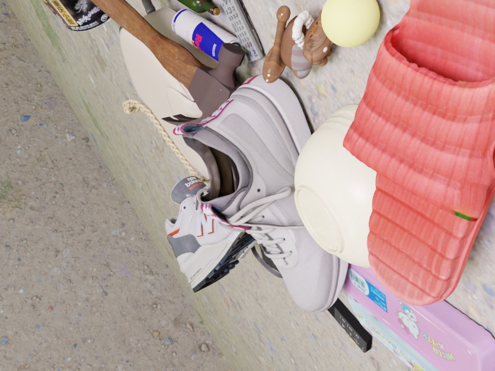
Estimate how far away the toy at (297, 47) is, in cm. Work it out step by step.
Opposite edges: (280, 6), (279, 77)
Actual size across the view ≈ 5.9 cm
Size in the image = √((280 − 279)² + (77 − 6)²) = 71 px
Focal length ≈ 580 px
Distance = focal length × actual size / size in the image = 580 × 5.9 / 71 = 48.2 cm
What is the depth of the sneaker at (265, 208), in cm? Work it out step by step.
Opposite edges: (292, 88), (292, 298)
Actual size across the view ≈ 21.5 cm
Size in the image = 298 − 88 = 210 px
Distance = focal length × actual size / size in the image = 580 × 21.5 / 210 = 59.4 cm
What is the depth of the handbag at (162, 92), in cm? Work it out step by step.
Opposite edges: (162, 8), (208, 177)
Actual size across the view ≈ 23.4 cm
Size in the image = √((208 − 162)² + (177 − 8)²) = 175 px
Distance = focal length × actual size / size in the image = 580 × 23.4 / 175 = 77.6 cm
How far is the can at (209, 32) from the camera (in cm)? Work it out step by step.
Opposite edges: (182, 9), (239, 45)
Actual size across the view ≈ 7.6 cm
Size in the image = √((239 − 182)² + (45 − 9)²) = 67 px
Distance = focal length × actual size / size in the image = 580 × 7.6 / 67 = 65.8 cm
